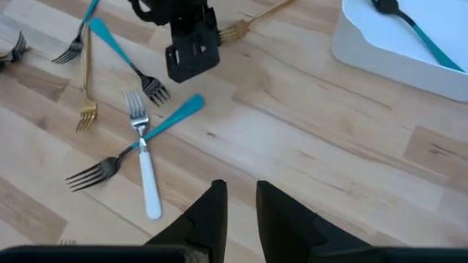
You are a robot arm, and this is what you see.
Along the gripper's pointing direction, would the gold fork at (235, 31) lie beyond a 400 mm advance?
Nope
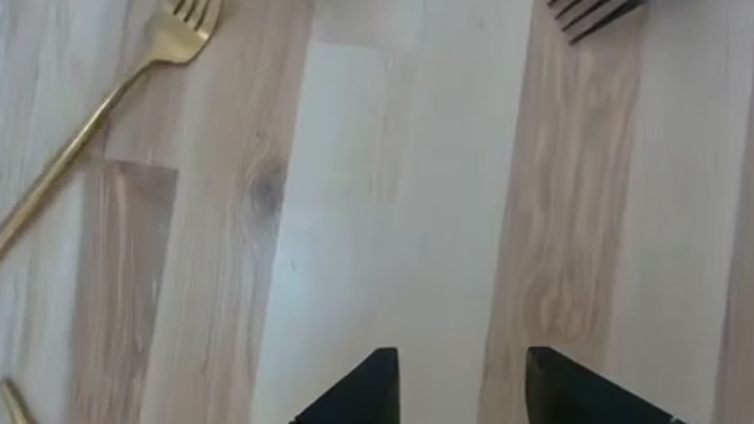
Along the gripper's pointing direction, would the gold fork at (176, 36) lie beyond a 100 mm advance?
Yep
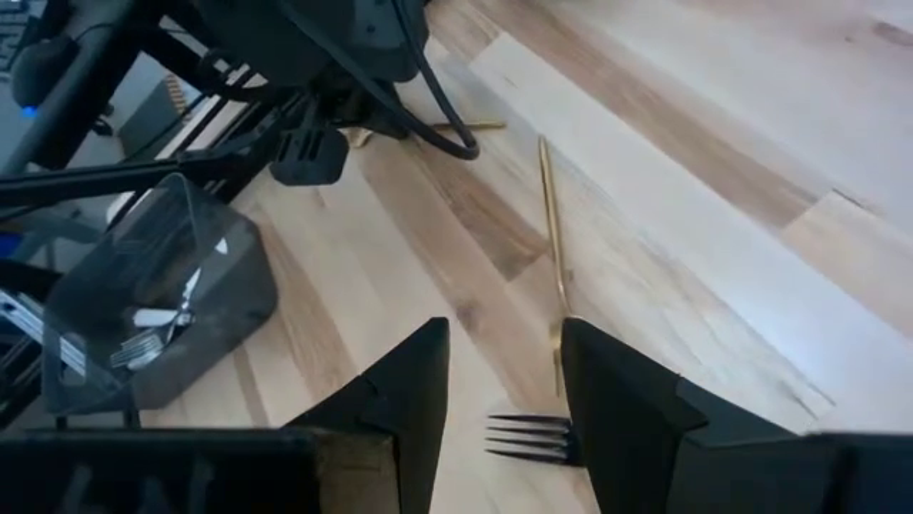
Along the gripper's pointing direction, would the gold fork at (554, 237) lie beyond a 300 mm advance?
Nope
